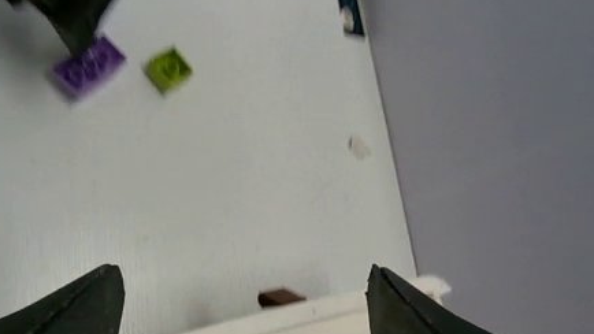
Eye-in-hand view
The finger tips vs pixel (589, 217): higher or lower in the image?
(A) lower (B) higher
(A) lower
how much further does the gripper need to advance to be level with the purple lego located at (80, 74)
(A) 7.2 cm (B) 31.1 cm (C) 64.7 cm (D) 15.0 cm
(B) 31.1 cm
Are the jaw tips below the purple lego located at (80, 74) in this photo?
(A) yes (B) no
(A) yes
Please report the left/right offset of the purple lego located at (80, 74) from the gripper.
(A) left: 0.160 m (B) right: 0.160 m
(A) left: 0.160 m
